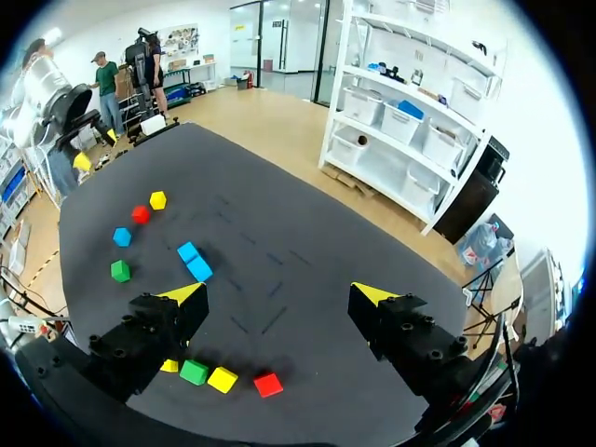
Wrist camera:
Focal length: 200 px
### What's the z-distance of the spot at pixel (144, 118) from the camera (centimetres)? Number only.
174

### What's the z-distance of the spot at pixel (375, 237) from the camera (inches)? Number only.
16

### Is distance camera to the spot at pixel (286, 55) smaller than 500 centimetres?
yes

